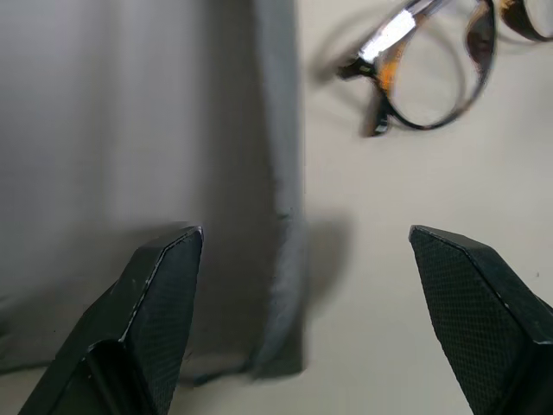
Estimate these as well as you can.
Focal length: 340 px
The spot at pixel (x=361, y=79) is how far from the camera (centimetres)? About 13.0 cm
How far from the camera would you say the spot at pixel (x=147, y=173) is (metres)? About 0.109 m
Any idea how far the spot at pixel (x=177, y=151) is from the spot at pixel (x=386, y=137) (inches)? About 3.0 in
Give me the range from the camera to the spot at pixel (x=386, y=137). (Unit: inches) About 5.1 in
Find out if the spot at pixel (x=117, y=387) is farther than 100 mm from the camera No
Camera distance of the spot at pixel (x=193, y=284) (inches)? About 3.5 in
